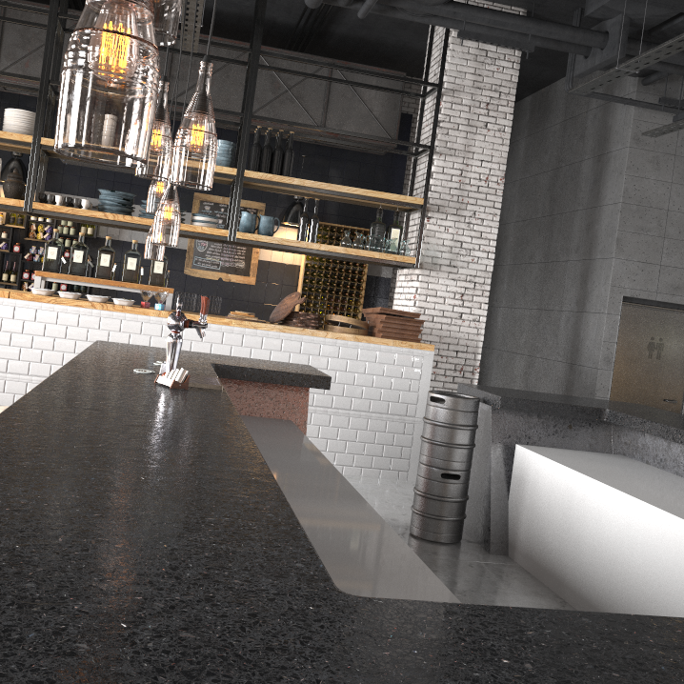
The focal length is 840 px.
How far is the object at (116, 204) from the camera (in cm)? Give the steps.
Endpoints: (98, 205), (133, 205)
Actual size ~ 33.6 cm
Apparent size = 133 - 98 = 35 px
Depth = focal length * actual size / apparent size = 840 * 33.6 / 35 = 806.4 cm
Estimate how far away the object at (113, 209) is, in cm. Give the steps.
Endpoints: (98, 206), (132, 211)
Actual size ~ 33.7 cm
Apparent size = sqrt((132 - 98)**2 + (211 - 206)**2) = 34 px
Depth = focal length * actual size / apparent size = 840 * 33.7 / 34 = 832.6 cm
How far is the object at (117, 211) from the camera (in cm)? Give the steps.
Endpoints: (101, 211), (131, 213)
Actual size ~ 28.9 cm
Apparent size = sqrt((131 - 101)**2 + (213 - 211)**2) = 30 px
Depth = focal length * actual size / apparent size = 840 * 28.9 / 30 = 809.2 cm
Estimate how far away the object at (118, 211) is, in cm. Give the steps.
Endpoints: (99, 208), (132, 212)
Actual size ~ 32.2 cm
Apparent size = sqrt((132 - 99)**2 + (212 - 208)**2) = 33 px
Depth = focal length * actual size / apparent size = 840 * 32.2 / 33 = 819.6 cm
